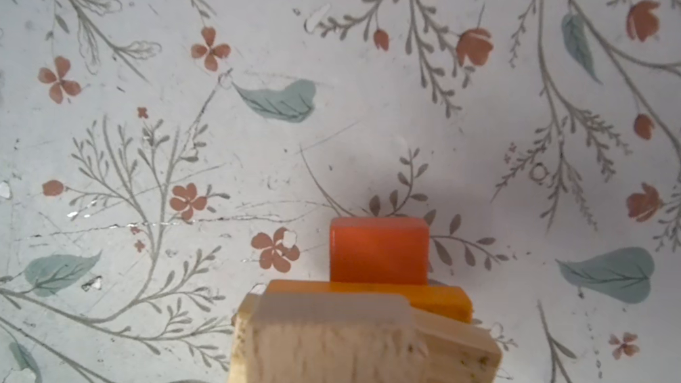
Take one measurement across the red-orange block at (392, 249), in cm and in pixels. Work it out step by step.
Actual size ≈ 2.9 cm
Edges: (329, 248), (428, 251)
Apparent size = √((428 − 329)² + (251 − 248)²) = 99 px
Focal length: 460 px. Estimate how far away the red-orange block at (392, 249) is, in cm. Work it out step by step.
Distance from the camera = focal length × actual size ÷ apparent size = 460 × 2.9 ÷ 99 = 13.5 cm
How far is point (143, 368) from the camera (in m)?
0.181
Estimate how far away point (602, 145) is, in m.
0.154
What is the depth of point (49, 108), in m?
0.161
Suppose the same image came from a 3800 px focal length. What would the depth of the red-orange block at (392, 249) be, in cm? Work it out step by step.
Distance from the camera = focal length × actual size ÷ apparent size = 3800 × 2.9 ÷ 99 = 111.3 cm
